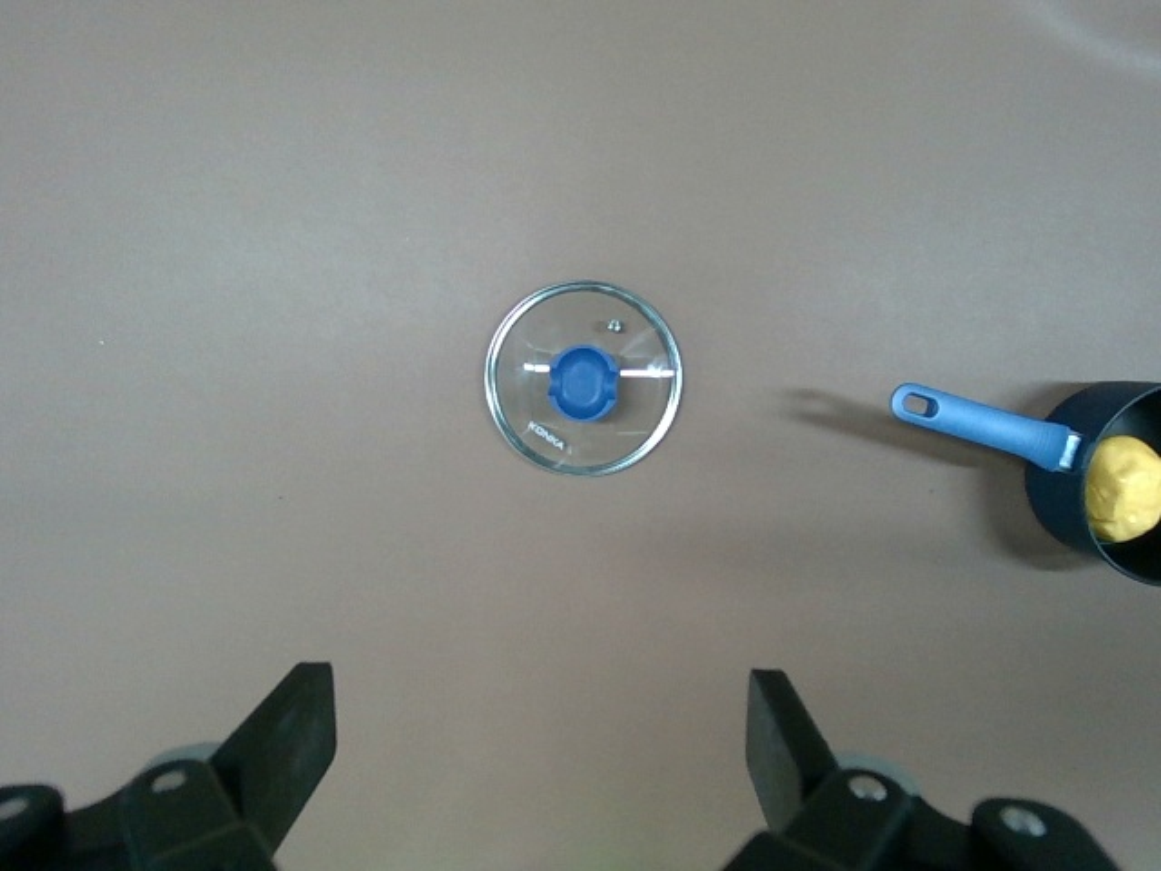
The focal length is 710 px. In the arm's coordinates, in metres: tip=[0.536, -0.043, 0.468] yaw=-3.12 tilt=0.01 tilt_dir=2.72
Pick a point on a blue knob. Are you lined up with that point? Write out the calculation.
Blue knob: at (583, 372)
Where the gripper would land: (570, 463)
Error right in the image ≈ 0.013 m
Error up in the image ≈ 0.082 m
Image right, in the arm's axes = (cos(yaw), sin(yaw)) = (cos(-3.12), sin(-3.12)) = (-1.000, -0.022)
Image up, in the arm's axes = (-sin(yaw), cos(yaw)) = (0.022, -1.000)
Move = error right × image right + error up × image up = 0.013 × (-1.000, -0.022) + 0.082 × (0.022, -1.000) = (-0.011, -0.082) m
Goal = tip + move = (0.536, -0.043) + (-0.011, -0.082) = (0.525, -0.125) m
Distance to move = √((-0.011)² + (-0.082)²) = 0.083 m
Lined up (within 0.02 m)? 0.083 ≥ 0.02, so no
